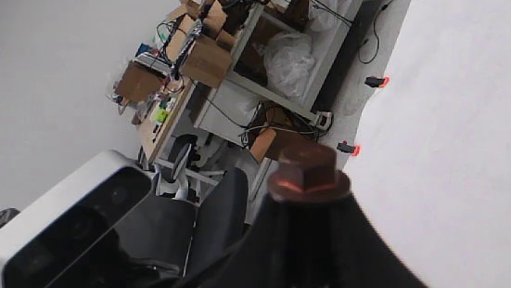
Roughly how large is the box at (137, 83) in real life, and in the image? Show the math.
Actual size ≈ 22.9 cm
Endpoints: (123, 76), (154, 92)
Size in pixels = √((154 − 123)² + (92 − 76)²) = 35 px
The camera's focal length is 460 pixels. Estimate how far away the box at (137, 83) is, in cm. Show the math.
Depth = focal length × actual size / size in pixels = 460 × 22.9 / 35 = 301.0 cm
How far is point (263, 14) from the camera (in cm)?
266.0
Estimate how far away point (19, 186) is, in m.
3.353
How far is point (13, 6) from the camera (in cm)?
333.8
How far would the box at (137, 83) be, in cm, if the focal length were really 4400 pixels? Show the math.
Depth = focal length × actual size / size in pixels = 4400 × 22.9 / 35 = 2878.9 cm
